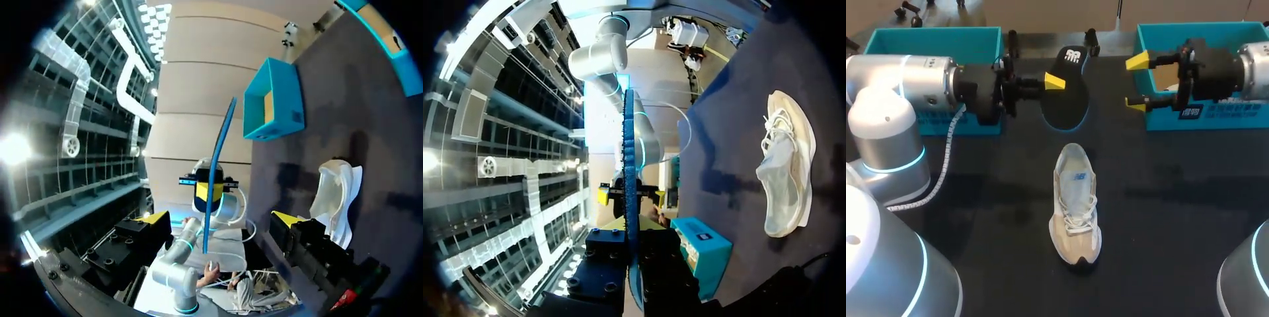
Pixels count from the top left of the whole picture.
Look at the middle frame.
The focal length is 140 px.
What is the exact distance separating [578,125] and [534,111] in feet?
9.971

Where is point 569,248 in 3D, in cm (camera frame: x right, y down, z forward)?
(-327.8, 441.9, 557.0)

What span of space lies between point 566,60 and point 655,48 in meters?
4.592

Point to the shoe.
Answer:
(785, 165)

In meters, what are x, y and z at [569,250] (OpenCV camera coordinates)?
(-3.265, 4.514, 5.584)

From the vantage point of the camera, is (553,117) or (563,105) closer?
(553,117)

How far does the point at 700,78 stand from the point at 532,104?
5.368 metres

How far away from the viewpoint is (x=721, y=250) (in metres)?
0.321

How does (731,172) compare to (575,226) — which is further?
(575,226)

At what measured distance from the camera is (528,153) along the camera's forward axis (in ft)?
13.887

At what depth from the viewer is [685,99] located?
7.057ft

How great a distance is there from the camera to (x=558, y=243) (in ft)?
16.593

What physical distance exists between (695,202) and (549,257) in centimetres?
612.6

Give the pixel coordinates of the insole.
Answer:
(628, 165)

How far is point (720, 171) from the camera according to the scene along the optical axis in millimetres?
475

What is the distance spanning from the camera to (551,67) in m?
3.880

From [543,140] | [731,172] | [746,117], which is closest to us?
[746,117]

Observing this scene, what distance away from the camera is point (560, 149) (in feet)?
19.767

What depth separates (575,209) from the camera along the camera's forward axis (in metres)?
6.675
